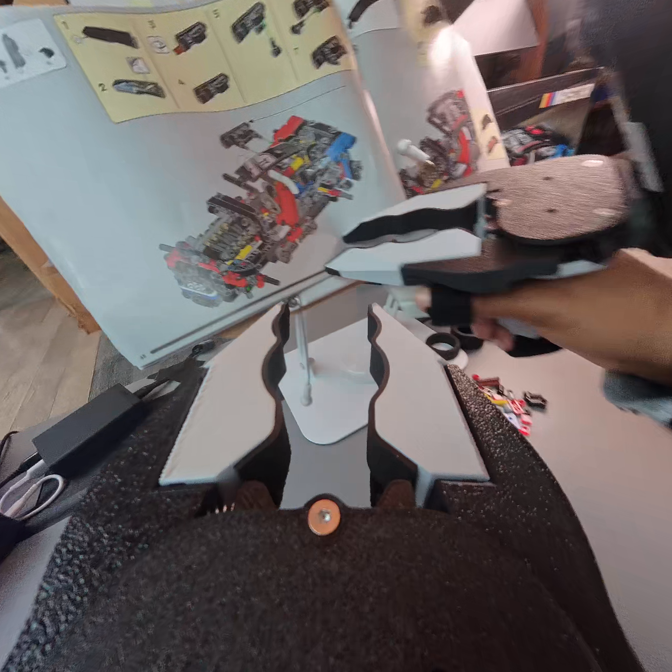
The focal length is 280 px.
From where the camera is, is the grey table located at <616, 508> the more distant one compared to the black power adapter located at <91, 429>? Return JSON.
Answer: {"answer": false}
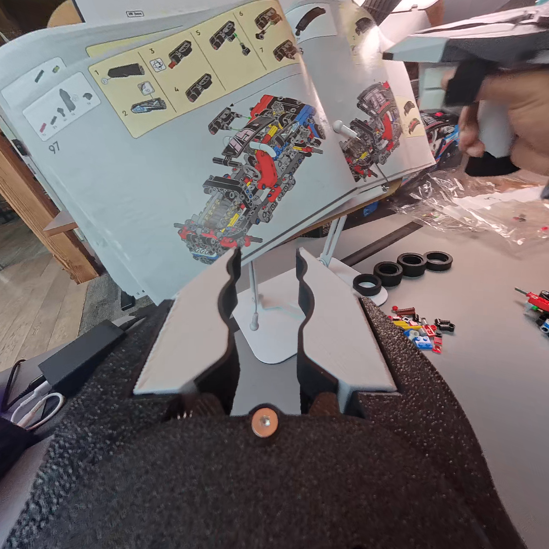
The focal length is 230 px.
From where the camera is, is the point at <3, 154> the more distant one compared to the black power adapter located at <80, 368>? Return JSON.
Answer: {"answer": true}
